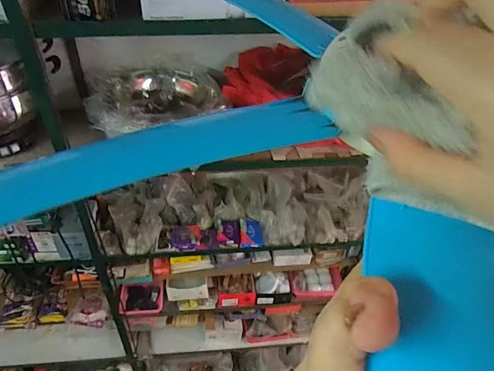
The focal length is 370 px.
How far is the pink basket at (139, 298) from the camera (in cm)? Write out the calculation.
Endpoints: (119, 298), (164, 298)
Real size: about 19.4 cm
Size in pixels = 164 - 119 = 45 px
Depth = focal length * real size / size in pixels = 370 * 19.4 / 45 = 159.5 cm
